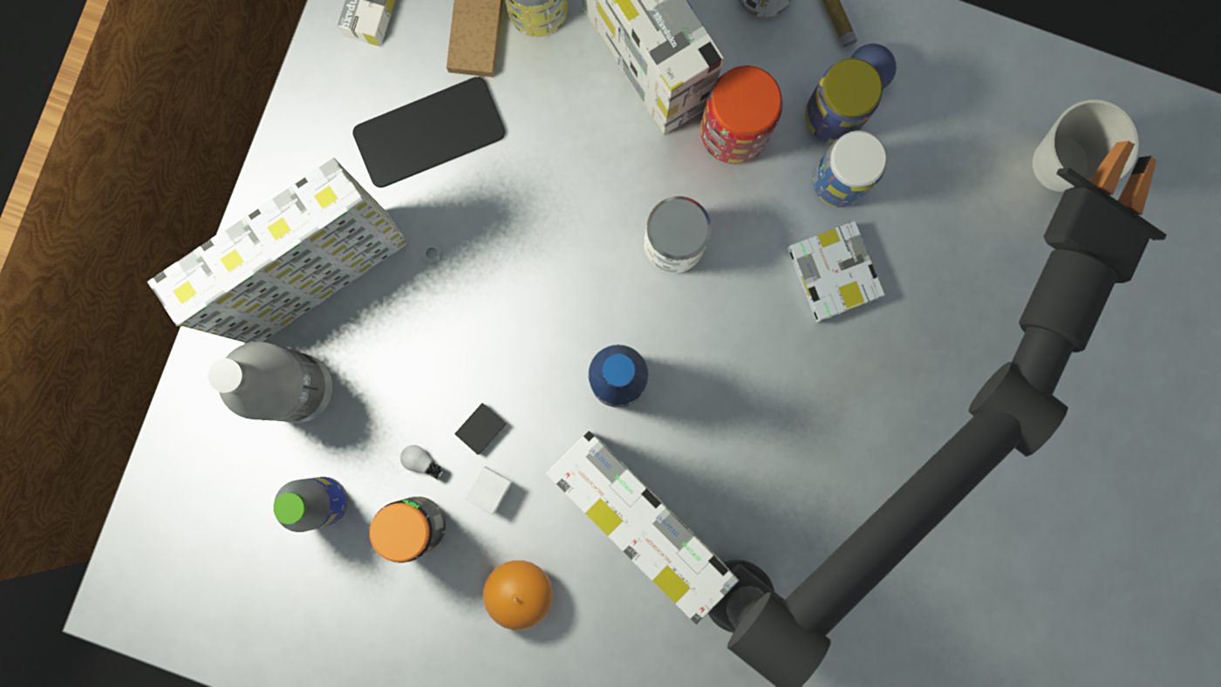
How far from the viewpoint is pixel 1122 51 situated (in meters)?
2.444

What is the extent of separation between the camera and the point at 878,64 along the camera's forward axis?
61.29 inches

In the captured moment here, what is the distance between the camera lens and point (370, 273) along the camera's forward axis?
159.4 centimetres

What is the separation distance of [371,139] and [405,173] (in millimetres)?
53

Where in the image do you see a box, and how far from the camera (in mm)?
(643, 527), 1295 mm

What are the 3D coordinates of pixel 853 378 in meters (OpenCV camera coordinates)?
(0.265, 0.039, 1.586)

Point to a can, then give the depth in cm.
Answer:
(677,234), 147.4 cm

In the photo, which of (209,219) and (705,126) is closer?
(705,126)

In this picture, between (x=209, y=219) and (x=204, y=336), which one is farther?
(x=209, y=219)

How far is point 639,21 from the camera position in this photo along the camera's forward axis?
140.2cm

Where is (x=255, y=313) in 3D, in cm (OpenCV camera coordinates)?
(-35.2, -3.0, 144.5)

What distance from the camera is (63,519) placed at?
1.868 meters

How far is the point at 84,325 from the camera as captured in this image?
5.589 ft

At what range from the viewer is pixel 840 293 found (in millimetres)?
1566

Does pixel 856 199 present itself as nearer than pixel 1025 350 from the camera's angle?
No

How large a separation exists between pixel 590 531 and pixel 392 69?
55.3cm

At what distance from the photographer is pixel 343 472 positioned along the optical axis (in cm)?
158.0

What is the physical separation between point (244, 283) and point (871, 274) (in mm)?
663

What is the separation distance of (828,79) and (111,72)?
74.7 centimetres
